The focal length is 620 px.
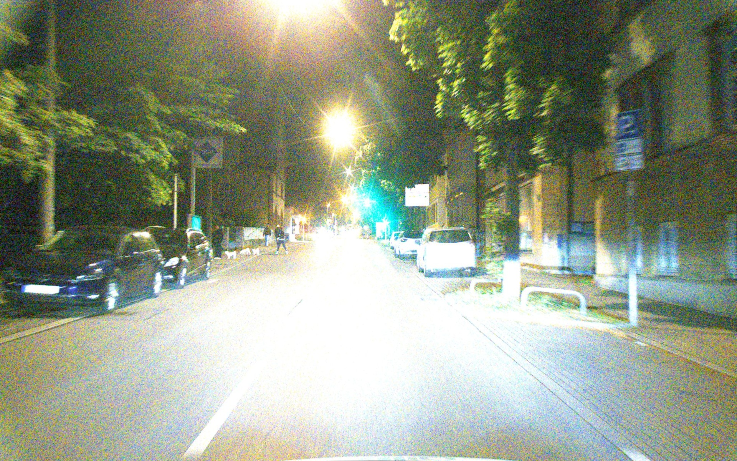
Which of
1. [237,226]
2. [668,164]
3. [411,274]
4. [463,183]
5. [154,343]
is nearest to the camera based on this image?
[154,343]

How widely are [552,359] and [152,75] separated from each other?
1606 centimetres

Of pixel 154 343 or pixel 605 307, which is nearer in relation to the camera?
pixel 154 343

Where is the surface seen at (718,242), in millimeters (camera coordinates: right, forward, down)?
(5908, 10632, 261)

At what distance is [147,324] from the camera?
10.0m

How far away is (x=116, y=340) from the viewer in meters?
8.55

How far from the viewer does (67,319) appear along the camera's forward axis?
10.0 m

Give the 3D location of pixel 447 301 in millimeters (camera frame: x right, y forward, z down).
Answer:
(1561, 13313, 1535)

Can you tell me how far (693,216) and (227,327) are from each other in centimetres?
855

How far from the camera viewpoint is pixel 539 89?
34.1 ft

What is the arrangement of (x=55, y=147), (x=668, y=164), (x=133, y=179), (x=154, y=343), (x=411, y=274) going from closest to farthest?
(x=154, y=343) < (x=668, y=164) < (x=55, y=147) < (x=133, y=179) < (x=411, y=274)

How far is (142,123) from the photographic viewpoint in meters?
20.3

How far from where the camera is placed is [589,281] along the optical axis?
1668cm

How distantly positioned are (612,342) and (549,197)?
42.5 ft

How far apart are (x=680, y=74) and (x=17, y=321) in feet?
40.7

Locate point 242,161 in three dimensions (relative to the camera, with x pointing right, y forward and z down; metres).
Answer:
(-13.30, 62.53, -6.32)

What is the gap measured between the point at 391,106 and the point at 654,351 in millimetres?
34022

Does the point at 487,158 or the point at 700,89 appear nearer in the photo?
the point at 700,89

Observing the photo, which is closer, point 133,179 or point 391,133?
point 133,179

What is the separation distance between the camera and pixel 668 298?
12.3 meters

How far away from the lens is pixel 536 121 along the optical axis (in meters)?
11.8

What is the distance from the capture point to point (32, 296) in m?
10.4

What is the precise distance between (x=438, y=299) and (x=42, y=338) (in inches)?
313
